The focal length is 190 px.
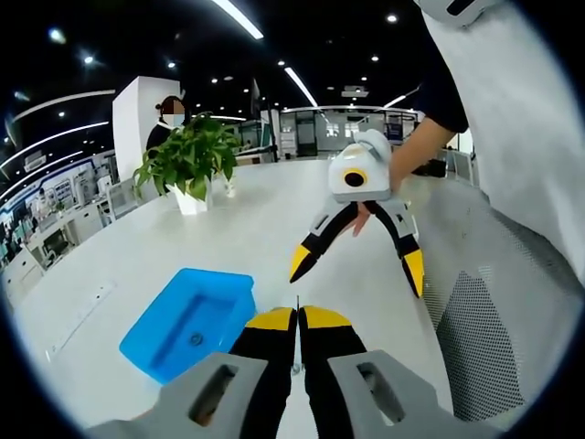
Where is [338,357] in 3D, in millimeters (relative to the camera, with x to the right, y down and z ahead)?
(15, 49, 55)

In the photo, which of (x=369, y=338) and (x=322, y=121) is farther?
(x=322, y=121)

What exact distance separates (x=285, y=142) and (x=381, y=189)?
5.58 meters

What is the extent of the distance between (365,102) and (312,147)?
2215mm

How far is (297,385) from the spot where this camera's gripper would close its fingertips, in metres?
0.11

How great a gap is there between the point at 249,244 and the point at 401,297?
313 millimetres

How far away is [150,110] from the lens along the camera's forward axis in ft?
6.90

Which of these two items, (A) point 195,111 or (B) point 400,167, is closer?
(B) point 400,167

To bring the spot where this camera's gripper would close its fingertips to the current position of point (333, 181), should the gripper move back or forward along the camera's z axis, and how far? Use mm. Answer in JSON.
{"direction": "forward", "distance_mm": 112}

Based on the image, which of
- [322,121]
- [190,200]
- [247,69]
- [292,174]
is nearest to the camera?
[190,200]

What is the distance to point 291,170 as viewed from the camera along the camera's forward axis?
123.8 cm

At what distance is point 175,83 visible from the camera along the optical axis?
8.036 feet

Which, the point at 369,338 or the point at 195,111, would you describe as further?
the point at 195,111

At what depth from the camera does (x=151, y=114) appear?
2.15 m

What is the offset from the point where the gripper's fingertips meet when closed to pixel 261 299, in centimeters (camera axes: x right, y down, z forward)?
(-5.3, 5.6, 14.3)

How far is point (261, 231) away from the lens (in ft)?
1.50

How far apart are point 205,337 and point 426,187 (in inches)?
174.57

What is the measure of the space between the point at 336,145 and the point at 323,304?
563.7 cm

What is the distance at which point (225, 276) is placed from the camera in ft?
0.76

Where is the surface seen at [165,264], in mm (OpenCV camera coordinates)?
(-281, 97, 340)

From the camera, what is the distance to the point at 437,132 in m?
0.23

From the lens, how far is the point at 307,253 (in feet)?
0.80

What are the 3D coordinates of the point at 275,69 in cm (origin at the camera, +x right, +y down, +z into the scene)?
(-44.2, -322.6, 319.3)

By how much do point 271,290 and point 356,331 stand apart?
0.454 ft

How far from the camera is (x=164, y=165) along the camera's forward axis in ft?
1.55

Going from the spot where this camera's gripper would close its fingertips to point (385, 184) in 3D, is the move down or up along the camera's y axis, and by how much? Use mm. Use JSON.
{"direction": "up", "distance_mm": 100}

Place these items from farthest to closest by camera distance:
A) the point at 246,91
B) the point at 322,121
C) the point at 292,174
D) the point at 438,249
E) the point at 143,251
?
the point at 322,121 → the point at 246,91 → the point at 292,174 → the point at 143,251 → the point at 438,249
